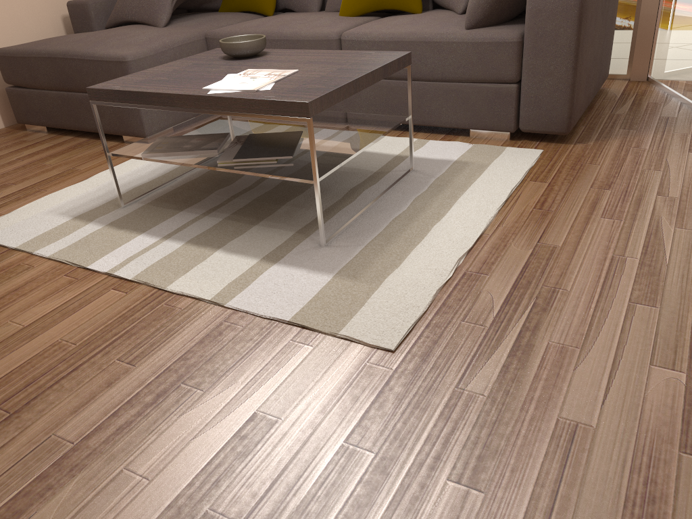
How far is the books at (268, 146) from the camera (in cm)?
252.1
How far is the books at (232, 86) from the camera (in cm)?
236.9
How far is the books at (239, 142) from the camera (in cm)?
254.1
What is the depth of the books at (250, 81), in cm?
237.4
